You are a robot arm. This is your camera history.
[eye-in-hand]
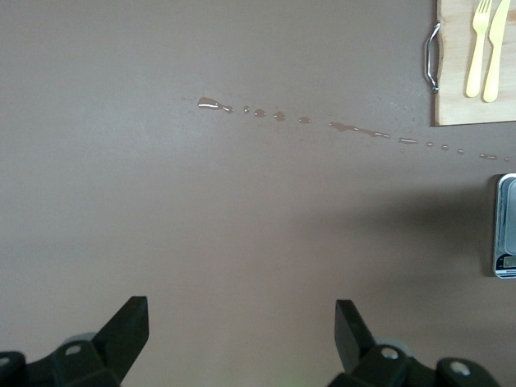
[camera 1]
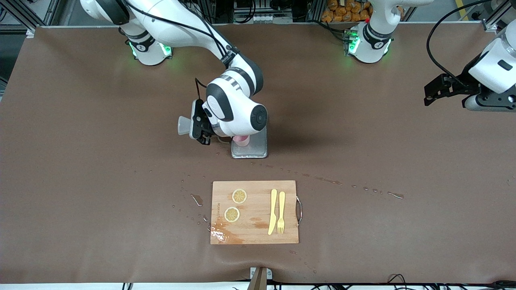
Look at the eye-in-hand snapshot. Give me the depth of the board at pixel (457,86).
The depth is 21.8 inches.

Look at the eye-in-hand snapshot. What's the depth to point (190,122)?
Maybe 23.4 inches.

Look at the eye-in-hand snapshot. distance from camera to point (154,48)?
Its depth is about 22.7 inches.

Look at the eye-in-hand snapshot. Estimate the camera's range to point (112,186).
That's 24.3 inches.

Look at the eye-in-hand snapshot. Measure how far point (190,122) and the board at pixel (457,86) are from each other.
Around 19.0 inches, point to point.

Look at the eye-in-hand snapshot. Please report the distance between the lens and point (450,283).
24.7 inches or so.

